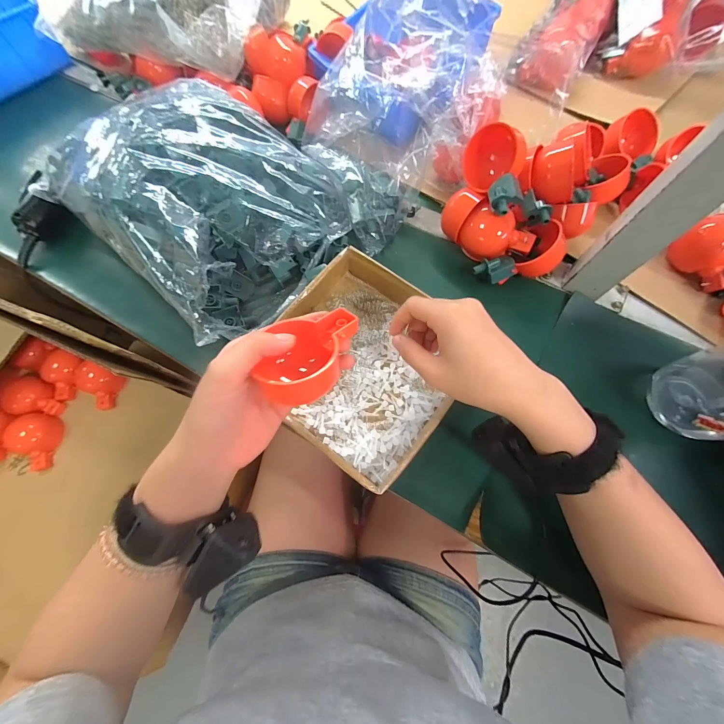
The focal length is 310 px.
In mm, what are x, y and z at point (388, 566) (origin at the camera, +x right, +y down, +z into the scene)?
(37, 284, 433)

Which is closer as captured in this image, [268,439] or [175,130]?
[268,439]

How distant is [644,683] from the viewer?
194 mm

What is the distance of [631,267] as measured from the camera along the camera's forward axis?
316 millimetres

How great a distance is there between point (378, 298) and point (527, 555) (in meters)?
0.290

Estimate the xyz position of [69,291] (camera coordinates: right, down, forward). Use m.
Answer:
(-0.368, -0.089, 0.393)

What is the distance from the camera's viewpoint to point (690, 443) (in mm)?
324

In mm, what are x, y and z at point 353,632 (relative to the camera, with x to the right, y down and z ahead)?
(-9, 281, 325)

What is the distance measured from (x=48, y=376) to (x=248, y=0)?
59.6 centimetres

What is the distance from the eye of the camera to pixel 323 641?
0.315m

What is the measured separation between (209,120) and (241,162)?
0.058 m

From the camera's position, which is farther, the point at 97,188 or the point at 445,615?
the point at 445,615

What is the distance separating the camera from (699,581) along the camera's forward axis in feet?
0.691

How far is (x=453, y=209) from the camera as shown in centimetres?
36.9

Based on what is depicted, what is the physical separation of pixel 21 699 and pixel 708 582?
1.464 ft

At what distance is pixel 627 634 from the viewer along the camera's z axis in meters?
0.227

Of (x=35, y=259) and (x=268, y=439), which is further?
(x=35, y=259)

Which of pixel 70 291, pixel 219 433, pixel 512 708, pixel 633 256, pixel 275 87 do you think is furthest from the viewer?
pixel 512 708

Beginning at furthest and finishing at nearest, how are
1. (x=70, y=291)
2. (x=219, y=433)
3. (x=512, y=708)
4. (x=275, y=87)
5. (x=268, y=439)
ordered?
(x=512, y=708) → (x=275, y=87) → (x=70, y=291) → (x=268, y=439) → (x=219, y=433)

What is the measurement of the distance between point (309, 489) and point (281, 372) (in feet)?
1.039

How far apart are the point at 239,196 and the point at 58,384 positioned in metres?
0.426

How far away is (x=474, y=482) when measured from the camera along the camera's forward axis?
0.314 meters

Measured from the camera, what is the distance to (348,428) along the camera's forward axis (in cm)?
31.5
